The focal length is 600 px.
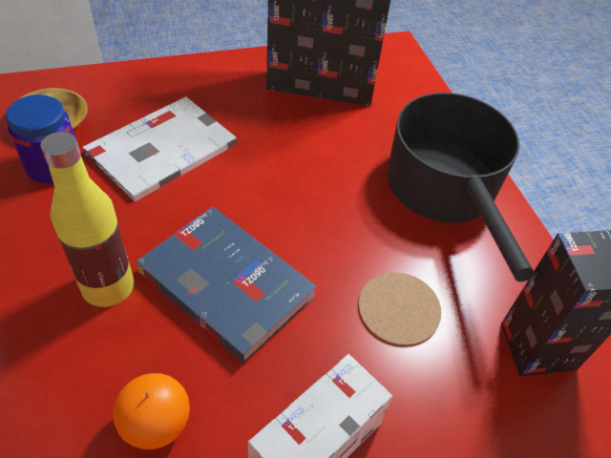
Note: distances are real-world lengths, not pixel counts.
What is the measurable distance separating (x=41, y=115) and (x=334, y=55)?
419 millimetres

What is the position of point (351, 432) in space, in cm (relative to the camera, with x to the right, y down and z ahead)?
(4.3, 19.1, 55.9)

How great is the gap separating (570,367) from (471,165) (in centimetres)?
34.1

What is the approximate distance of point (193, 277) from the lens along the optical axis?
2.363 ft

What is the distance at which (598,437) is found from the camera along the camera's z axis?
646 mm

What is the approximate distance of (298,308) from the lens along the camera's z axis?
0.722 m

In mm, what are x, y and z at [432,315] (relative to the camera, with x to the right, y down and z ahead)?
(156, 106, 728)

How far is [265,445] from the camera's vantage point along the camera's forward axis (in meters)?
0.547

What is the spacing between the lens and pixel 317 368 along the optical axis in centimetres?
67.9

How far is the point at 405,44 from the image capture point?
109.4cm

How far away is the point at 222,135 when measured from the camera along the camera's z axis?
0.891m

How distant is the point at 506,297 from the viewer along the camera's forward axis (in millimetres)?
756

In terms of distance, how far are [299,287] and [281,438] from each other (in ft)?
0.683

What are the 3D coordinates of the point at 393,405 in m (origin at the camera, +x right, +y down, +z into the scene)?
(0.097, 0.195, 0.656)

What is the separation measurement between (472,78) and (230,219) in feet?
5.376

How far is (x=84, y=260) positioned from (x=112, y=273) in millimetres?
41

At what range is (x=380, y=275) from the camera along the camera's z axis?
2.495ft
